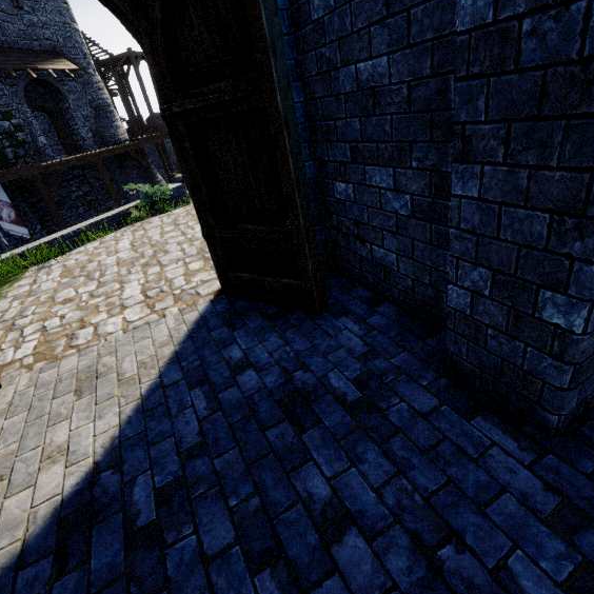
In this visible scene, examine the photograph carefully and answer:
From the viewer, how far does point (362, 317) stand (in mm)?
3296

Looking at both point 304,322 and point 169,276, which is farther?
point 169,276

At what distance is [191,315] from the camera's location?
3.96 metres

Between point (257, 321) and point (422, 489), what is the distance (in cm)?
219

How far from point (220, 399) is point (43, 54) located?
2646cm

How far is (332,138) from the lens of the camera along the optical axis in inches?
125

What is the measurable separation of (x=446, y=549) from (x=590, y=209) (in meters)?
1.64

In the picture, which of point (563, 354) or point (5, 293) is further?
point (5, 293)

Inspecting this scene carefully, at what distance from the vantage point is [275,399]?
2608mm

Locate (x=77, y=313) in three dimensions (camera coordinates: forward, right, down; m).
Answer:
(4.64, -3.00, 0.22)

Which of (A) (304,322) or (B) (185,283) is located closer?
(A) (304,322)

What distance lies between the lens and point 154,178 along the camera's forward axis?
952 inches

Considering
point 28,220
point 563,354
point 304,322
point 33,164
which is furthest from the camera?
point 28,220

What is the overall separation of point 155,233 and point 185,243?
4.92ft

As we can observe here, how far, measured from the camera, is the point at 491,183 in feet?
5.45

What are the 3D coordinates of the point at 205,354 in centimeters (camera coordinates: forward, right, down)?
(326, -88, 55)

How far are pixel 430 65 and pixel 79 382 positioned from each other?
386cm

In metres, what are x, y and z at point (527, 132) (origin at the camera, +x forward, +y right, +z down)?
(1.43, 0.99, -0.71)

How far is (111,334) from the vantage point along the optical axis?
398cm

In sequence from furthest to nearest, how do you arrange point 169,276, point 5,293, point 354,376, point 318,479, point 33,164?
point 33,164 → point 5,293 → point 169,276 → point 354,376 → point 318,479

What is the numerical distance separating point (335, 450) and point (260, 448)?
1.64 ft

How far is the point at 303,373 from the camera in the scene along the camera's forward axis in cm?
279

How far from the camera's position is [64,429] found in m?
2.76
